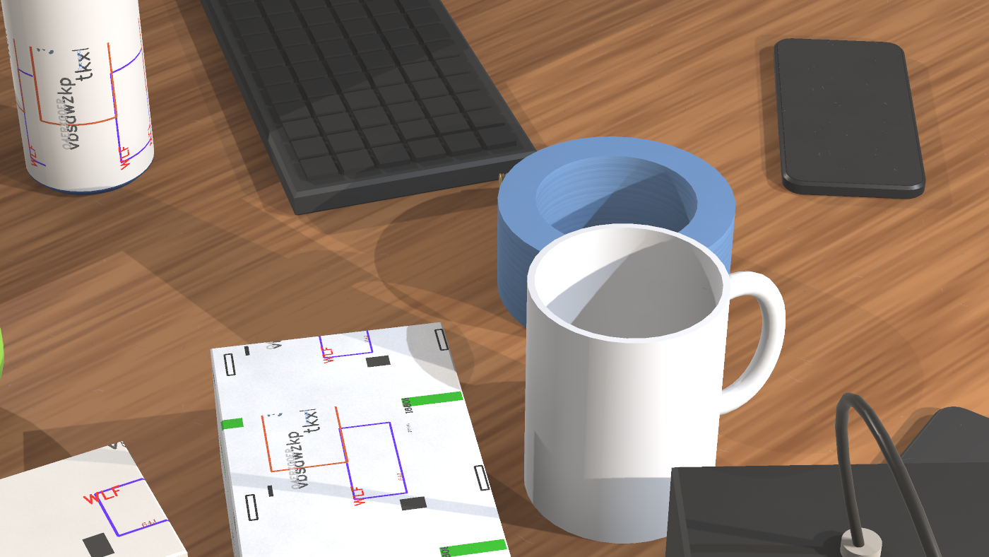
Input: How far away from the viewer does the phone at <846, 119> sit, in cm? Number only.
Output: 111.8
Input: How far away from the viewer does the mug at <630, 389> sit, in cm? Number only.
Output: 81.6
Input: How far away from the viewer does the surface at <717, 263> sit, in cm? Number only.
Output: 84.6
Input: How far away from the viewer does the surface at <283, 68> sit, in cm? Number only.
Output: 114.2
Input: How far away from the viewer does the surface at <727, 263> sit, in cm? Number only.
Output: 98.1
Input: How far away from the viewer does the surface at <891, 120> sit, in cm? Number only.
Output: 111.8
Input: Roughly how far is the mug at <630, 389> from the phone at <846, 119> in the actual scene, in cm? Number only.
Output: 35.4
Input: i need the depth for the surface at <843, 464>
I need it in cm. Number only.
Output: 70.1
